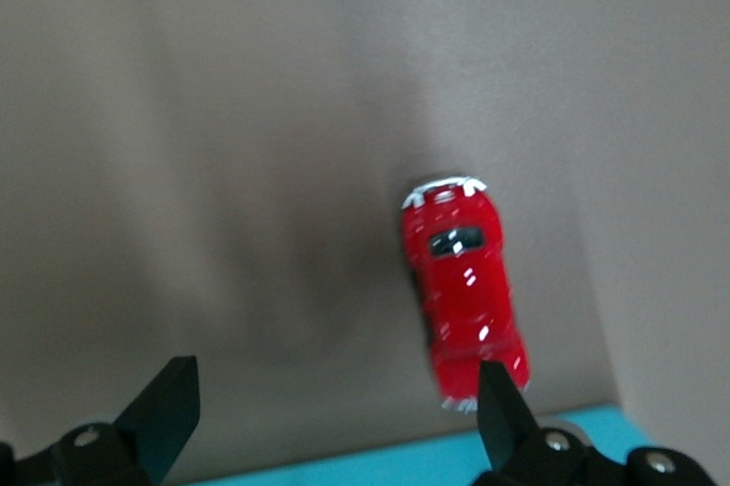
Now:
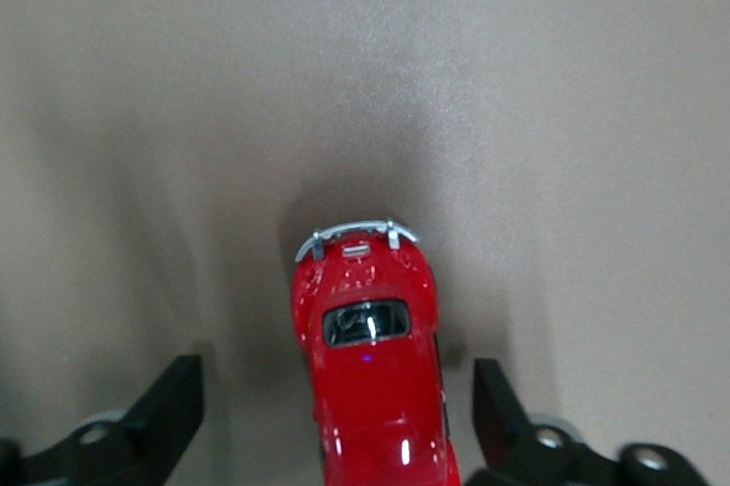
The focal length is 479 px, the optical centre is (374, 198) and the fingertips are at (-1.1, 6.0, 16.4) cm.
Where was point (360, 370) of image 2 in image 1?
[452, 274]
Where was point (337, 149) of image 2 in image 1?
[423, 131]
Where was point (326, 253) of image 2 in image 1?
[424, 200]
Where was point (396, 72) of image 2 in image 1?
[462, 73]
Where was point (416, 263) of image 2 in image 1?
[485, 205]
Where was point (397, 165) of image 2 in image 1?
[467, 138]
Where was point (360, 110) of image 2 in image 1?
[438, 102]
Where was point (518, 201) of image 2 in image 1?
[556, 156]
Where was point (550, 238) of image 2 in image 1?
[582, 182]
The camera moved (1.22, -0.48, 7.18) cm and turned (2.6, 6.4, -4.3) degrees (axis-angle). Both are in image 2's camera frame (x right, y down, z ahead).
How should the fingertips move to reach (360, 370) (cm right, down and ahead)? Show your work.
Same point in image 1: (452, 274)
Lens distortion: small
Without the rotation = (452, 274) rotated by (-2.6, -6.4, 4.3) degrees = (392, 299)
Shift in y = 299 - 370 = -71 px
Pixels from centre = 299 - 198 = 101 px
Depth = (focal length × move down - pixels from centre × move ahead) / shift = (479 × (-0.48) - 101 × 7.18) / (-71) = (-229.92 - 725.18) / (-71) = -955.1 / (-71) = 13.5 cm
Right of the camera = (x - centre x) × depth / focal length = (360 - 374) × 13.5 / 479 = -0.4 cm
Down from the camera = (y - centre y) × depth / focal length = (370 - 198) × 13.5 / 479 = 4.8 cm
From the fingertips = (right, down, depth) - fingertips = (-0.4, 4.8, 13.5) - (-1.1, 6.0, 16.4) = (0.7, -1.2, -2.9) cm
Between the fingers? maybe
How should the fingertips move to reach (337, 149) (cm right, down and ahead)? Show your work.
Same point in image 1: (423, 131)
Lens distortion: small
Without the rotation = (423, 131) rotated by (-2.6, -6.4, 4.3) degrees = (373, 155)
Shift in x = 373 - 337 = 36 px
Pixels from centre = 373 - 374 = -1 px
Depth = (focal length × move right - pixels from centre × move ahead) / shift = (479 × 1.22 - (-1) × 7.18) / 36 = (584.38 - (-7.18)) / 36 = 591.56 / 36 = 16.4 cm
Right of the camera = (x - centre x) × depth / focal length = (337 - 374) × 16.4 / 479 = -1.3 cm
Down from the camera = (y - centre y) × depth / focal length = (149 - 198) × 16.4 / 479 = -1.7 cm
From the fingertips = (right, down, depth) - fingertips = (-1.3, -1.7, 16.4) - (-1.1, 6.0, 16.4) = (-0.2, -7.7, 0.0) cm
Between the fingers? no
